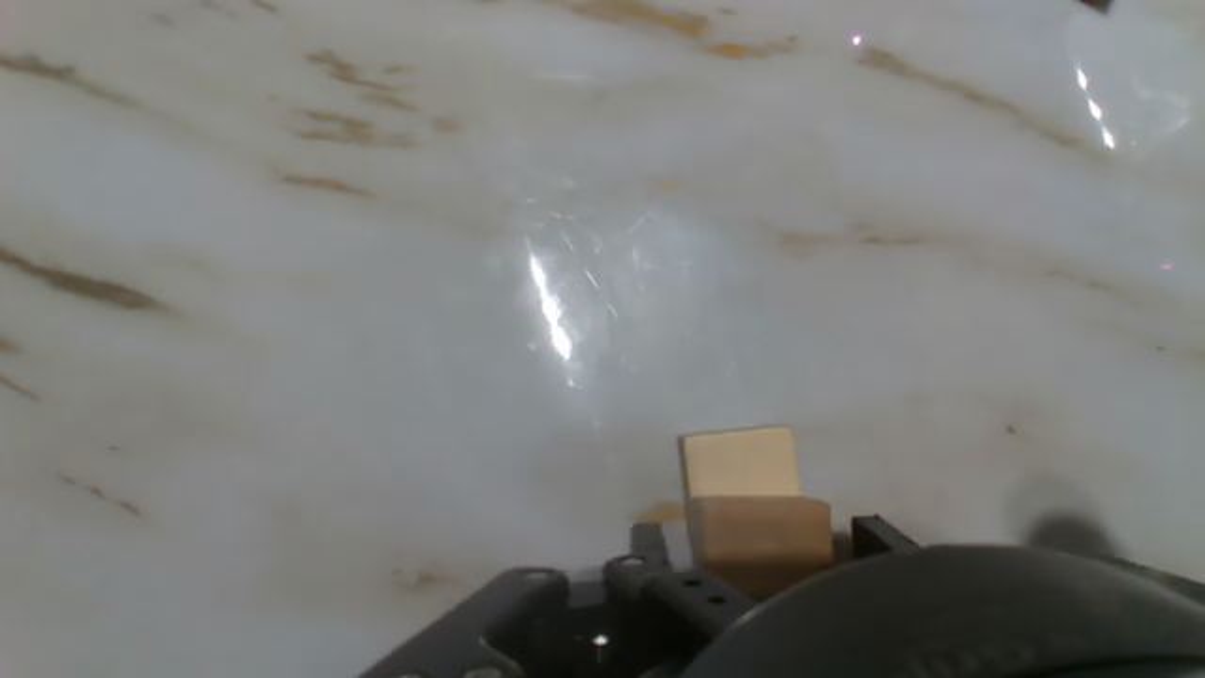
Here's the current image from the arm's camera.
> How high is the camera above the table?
It's 25.9 cm up.
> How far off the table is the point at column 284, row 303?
It's 0.0 cm up.
